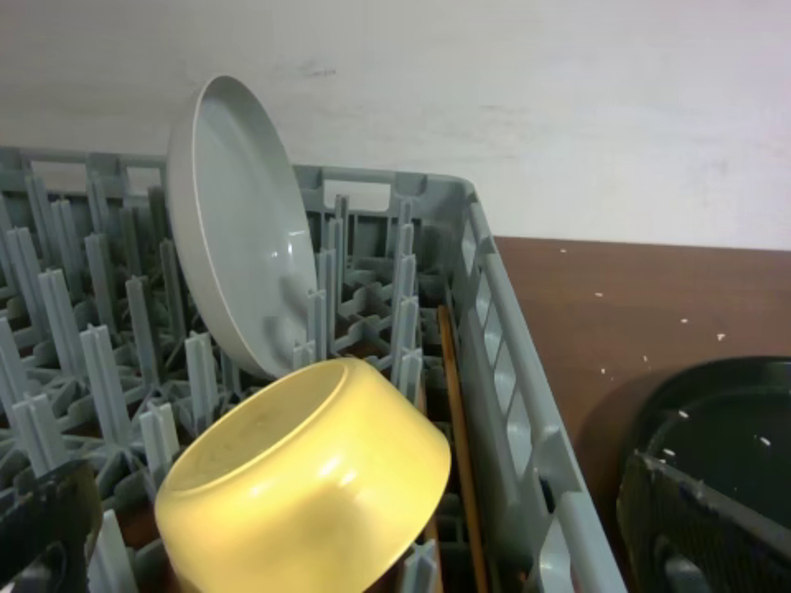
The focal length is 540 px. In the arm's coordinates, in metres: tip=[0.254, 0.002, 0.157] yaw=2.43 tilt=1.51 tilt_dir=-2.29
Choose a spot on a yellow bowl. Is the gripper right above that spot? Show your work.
Yellow bowl: at (302, 491)
Spot straight below the gripper: below the image
Error right in the image: about -0.015 m
Error up in the image: about 0.051 m
Image right, in the arm's axes = (cos(yaw), sin(yaw)) = (cos(2.43), sin(2.43)) = (-0.757, 0.653)
Image up, in the arm's axes = (-sin(yaw), cos(yaw)) = (-0.653, -0.757)
Move = error right * image right + error up * image up = -0.015 * (-0.757, 0.653) + 0.051 * (-0.653, -0.757) = (-0.022, -0.048) m
Target = tip + move = (0.254, 0.002) + (-0.022, -0.048) = (0.232, -0.046) m
Length of the move = sqrt((-0.022)^2 + (-0.048)^2) = 0.053 m
Lined up (within 0.02 m)? 0.053 >= 0.02, so no
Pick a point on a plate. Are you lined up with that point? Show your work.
Plate: at (236, 205)
Spot straight below the gripper: below the image
Error right in the image: about -0.079 m
Error up in the image: about 0.258 m
Image right, in the arm's axes = (cos(yaw), sin(yaw)) = (cos(2.43), sin(2.43)) = (-0.757, 0.653)
Image up, in the arm's axes = (-sin(yaw), cos(yaw)) = (-0.653, -0.757)
Move = error right * image right + error up * image up = -0.079 * (-0.757, 0.653) + 0.258 * (-0.653, -0.757) = (-0.109, -0.247) m
Target = tip + move = (0.254, 0.002) + (-0.109, -0.247) = (0.145, -0.245) m
Length of the move = sqrt((-0.109)^2 + (-0.247)^2) = 0.270 m
Lined up (within 0.02 m)? 0.270 >= 0.02, so no
